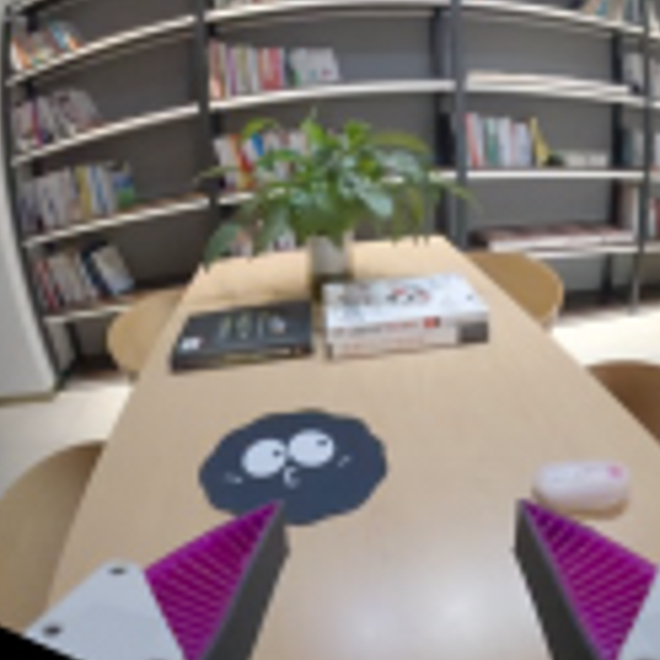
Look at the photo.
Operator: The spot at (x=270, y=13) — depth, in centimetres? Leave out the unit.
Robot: 176.9
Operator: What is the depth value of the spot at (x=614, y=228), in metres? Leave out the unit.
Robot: 2.368
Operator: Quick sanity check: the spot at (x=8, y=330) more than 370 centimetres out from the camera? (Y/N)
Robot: N
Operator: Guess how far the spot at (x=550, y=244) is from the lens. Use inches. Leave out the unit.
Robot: 85.3
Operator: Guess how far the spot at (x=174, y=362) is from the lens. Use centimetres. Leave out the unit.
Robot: 75.5
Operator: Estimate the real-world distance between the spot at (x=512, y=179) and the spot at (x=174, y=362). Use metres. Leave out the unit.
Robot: 2.232
